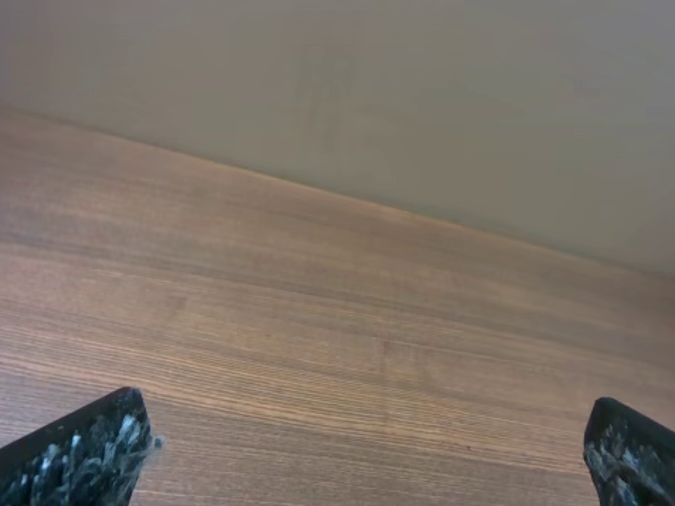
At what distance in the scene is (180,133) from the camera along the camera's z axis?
1.988 ft

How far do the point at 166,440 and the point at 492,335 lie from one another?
29.8 centimetres

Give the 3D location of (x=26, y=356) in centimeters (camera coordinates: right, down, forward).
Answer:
(-18.8, 6.3, 29.3)

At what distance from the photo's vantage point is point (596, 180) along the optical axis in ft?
2.014

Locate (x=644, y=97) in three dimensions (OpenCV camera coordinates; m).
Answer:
(0.392, -0.199, 0.553)

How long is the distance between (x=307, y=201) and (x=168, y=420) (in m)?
0.344

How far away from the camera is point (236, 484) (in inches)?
10.02

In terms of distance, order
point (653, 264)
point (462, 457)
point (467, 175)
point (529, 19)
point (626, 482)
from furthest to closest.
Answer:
point (653, 264), point (467, 175), point (529, 19), point (462, 457), point (626, 482)

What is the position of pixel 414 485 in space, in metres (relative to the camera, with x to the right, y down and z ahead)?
(0.048, 0.142, 0.277)

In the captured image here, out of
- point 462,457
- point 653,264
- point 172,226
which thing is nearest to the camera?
point 462,457

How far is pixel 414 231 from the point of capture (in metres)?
0.581

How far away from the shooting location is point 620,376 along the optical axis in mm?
426

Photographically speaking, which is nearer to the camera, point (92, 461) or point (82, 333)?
point (92, 461)

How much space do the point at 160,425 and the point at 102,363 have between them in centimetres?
6.1

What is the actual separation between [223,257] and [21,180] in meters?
0.208

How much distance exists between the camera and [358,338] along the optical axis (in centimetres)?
38.2

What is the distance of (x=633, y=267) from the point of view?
0.681 m

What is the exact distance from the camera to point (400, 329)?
15.93 inches

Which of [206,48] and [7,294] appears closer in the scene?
[7,294]

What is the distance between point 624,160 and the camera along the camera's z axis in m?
0.598

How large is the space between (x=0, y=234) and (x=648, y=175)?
740mm

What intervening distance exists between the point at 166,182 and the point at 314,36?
0.239 m

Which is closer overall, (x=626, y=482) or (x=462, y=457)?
(x=626, y=482)
